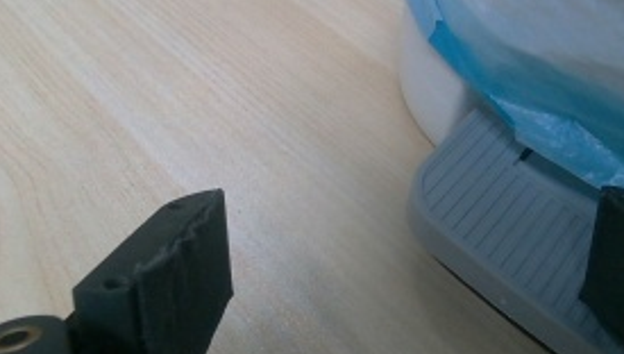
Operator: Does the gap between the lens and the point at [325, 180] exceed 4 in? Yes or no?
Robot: Yes.
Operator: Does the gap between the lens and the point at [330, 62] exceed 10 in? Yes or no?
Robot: No.
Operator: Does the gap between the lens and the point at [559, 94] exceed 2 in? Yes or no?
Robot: Yes.
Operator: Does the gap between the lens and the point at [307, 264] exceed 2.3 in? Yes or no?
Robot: Yes.
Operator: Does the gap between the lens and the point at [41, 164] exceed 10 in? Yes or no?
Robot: No.
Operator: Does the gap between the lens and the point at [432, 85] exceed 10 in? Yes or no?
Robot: No.
